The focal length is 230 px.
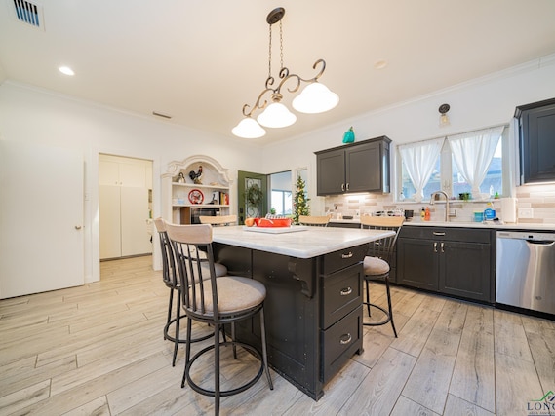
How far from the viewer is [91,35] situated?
2349 mm

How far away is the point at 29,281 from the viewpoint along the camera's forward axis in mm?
3170

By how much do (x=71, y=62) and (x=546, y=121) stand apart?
18.1ft

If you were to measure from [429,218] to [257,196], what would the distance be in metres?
3.78

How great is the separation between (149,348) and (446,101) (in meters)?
4.75

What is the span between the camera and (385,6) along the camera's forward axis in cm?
198

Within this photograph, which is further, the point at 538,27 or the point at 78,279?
the point at 78,279

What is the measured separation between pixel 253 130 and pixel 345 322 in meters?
1.89

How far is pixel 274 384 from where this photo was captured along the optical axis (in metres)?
1.51

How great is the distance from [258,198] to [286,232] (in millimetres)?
4113

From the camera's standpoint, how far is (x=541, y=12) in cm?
203

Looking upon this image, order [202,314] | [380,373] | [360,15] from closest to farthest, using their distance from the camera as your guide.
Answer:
[202,314] < [380,373] < [360,15]

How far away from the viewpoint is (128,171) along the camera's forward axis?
18.6 ft

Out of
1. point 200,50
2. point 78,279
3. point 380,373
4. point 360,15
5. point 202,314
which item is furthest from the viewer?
point 78,279

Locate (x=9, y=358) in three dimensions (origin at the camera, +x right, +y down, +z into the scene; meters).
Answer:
(-2.09, 1.17, 1.81)

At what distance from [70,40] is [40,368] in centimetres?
304

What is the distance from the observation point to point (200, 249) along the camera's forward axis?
2334 millimetres

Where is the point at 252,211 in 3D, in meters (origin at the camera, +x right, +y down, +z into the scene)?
(-0.64, 0.10, 5.86)

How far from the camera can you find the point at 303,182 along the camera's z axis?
17.5ft

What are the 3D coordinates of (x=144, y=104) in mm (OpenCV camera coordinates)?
(-2222, -1737, 3879)

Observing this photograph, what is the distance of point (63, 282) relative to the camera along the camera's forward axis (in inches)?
134

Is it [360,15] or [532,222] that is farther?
[532,222]

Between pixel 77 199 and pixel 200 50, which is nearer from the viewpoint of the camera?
pixel 200 50
